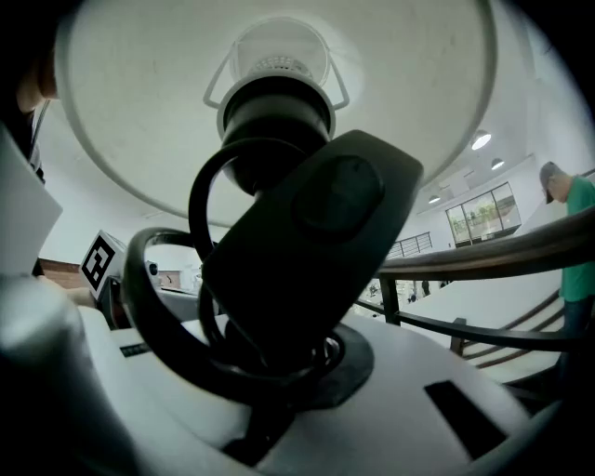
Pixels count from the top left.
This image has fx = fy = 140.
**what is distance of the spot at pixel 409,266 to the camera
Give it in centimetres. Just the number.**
37.1

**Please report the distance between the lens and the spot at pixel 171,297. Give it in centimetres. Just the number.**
10.9

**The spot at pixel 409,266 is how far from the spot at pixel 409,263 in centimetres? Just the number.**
0.9

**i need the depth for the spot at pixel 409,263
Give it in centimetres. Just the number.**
37.3

